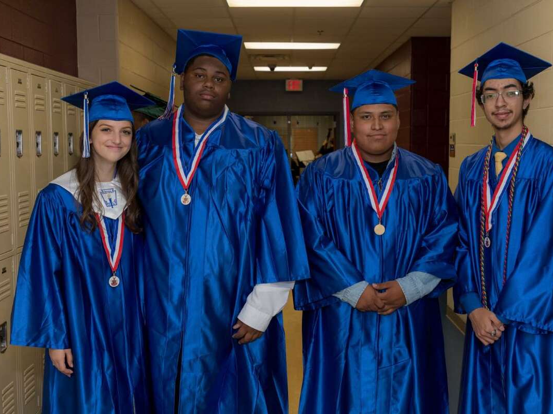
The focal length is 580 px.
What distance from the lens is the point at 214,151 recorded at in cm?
198

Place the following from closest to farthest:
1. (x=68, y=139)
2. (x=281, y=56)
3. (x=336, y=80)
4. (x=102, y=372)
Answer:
(x=102, y=372) < (x=68, y=139) < (x=281, y=56) < (x=336, y=80)

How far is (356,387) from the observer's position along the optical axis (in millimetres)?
2160

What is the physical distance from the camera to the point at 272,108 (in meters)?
11.9

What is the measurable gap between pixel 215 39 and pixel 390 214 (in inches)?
35.4

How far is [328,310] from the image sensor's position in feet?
7.31

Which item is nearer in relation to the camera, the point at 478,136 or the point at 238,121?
the point at 238,121

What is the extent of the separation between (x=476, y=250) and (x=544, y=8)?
179 centimetres

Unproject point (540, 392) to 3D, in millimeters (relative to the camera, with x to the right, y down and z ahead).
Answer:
(937, 658, 2024)

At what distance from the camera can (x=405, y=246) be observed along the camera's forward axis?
2.15m

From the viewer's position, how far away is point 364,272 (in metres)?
2.15

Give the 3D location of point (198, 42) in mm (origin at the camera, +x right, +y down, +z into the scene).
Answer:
(-279, -588, 2055)

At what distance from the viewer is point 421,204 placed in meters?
2.17

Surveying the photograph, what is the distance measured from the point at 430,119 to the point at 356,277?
530 centimetres

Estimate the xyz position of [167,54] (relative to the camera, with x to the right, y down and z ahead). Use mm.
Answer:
(-1297, -1811, 6852)

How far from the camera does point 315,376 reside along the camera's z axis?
2253 millimetres

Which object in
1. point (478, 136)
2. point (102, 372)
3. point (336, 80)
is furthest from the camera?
point (336, 80)

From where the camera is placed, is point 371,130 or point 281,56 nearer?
point 371,130

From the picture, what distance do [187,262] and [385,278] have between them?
0.74m

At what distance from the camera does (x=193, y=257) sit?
75.7 inches

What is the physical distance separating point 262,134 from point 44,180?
157 centimetres

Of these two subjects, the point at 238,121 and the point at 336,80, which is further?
the point at 336,80

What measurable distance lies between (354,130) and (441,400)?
112 centimetres
